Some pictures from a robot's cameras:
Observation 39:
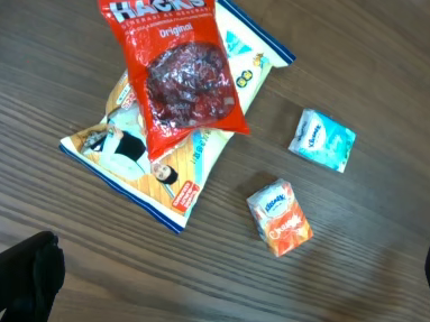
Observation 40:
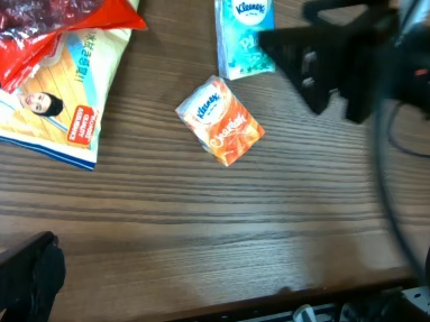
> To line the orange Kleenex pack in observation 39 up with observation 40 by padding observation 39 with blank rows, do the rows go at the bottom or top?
Bottom
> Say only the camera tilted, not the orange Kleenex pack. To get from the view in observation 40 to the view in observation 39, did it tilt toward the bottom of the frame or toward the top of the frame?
Toward the top of the frame
